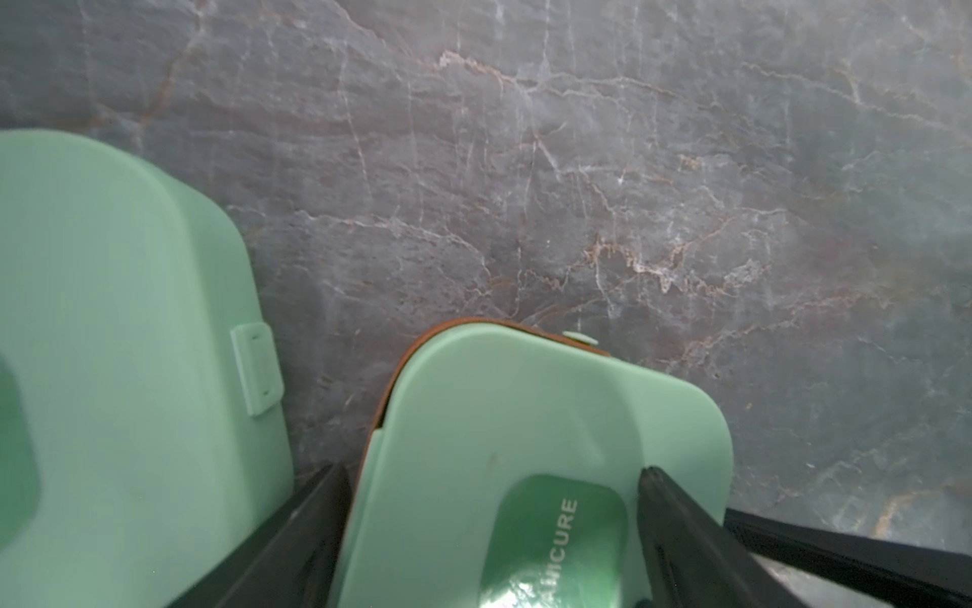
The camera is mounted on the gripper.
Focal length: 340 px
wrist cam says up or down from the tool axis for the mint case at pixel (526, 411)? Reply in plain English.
Up in the wrist-cam view.
